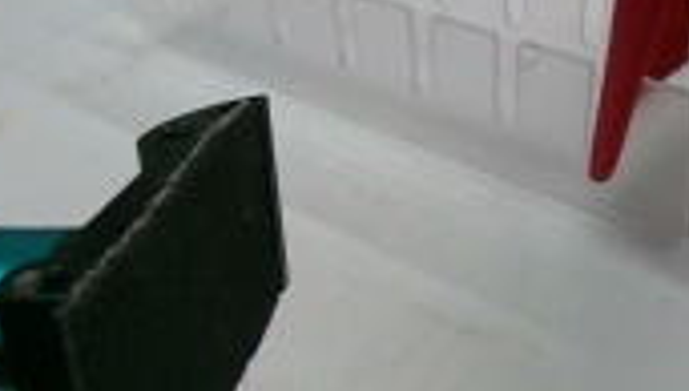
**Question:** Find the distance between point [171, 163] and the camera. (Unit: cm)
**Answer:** Maybe 8.5 cm.

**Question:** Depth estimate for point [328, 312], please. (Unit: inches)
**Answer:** Close to 12.2 in.

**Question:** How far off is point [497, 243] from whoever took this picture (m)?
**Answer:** Depth: 0.316 m.

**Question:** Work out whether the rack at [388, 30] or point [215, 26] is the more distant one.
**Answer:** The farther one is point [215, 26].

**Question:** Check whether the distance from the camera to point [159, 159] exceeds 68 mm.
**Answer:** Yes.

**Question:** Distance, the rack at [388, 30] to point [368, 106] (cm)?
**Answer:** Around 4.6 cm.

